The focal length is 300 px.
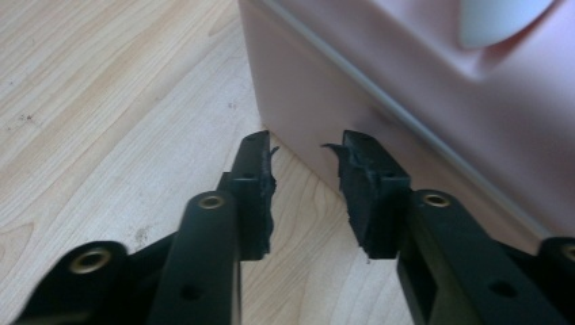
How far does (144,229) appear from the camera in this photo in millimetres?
185

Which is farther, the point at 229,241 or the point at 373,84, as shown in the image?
the point at 373,84

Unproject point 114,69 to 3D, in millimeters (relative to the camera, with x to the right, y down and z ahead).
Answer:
(-125, -67, 210)

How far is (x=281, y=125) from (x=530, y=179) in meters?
0.12

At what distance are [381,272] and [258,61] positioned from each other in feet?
0.47

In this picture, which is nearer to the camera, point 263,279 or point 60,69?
point 263,279

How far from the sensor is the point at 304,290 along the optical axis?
18.0 centimetres

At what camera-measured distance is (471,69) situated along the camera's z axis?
83 millimetres

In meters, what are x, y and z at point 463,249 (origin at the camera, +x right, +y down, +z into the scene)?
(0.035, 0.018, 0.059)

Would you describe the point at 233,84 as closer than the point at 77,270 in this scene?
No

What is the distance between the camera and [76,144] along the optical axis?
19.6cm

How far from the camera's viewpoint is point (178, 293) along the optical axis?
5.0 cm

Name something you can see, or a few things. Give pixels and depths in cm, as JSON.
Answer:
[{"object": "pink wall", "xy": [422, 75], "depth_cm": 9.1}]

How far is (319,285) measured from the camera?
18.1cm

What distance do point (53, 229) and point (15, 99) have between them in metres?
0.10

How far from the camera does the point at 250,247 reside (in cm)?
8.4

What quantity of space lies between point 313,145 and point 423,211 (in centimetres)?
10.0

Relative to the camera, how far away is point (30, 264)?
17.8cm
